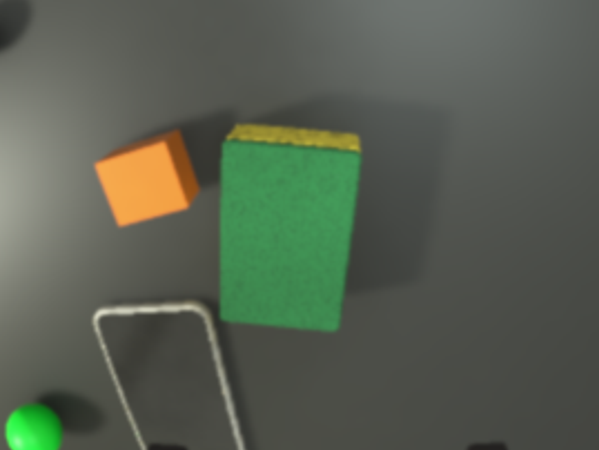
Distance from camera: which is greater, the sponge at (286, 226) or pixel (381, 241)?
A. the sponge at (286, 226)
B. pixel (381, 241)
B
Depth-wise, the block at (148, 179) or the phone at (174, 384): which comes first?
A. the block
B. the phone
A
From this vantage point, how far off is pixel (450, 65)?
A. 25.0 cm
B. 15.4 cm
A
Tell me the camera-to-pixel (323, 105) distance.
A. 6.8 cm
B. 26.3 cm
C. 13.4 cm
B
